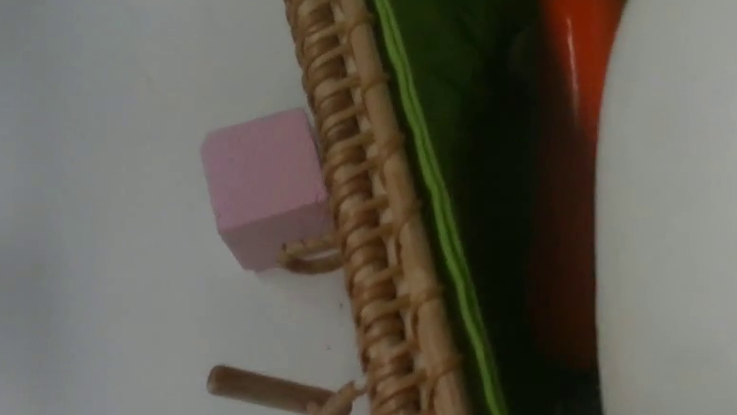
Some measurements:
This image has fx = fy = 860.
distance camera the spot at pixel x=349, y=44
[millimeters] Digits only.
180
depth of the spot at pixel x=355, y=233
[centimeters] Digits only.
16.7
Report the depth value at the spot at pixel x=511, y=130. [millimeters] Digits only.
277
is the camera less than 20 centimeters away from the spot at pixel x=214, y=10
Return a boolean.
False
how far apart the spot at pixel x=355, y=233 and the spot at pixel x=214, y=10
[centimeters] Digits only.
21.3
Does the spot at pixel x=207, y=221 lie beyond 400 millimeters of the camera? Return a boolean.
False
